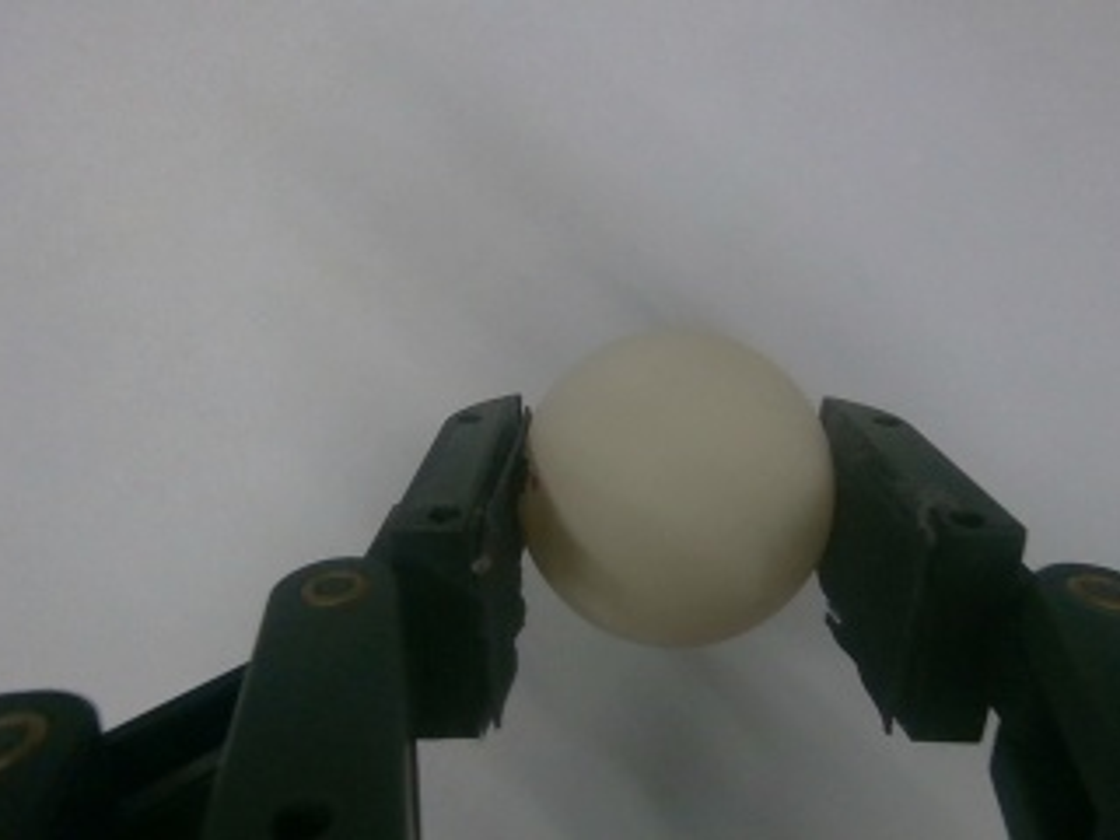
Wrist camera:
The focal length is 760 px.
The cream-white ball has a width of 0.036 m.
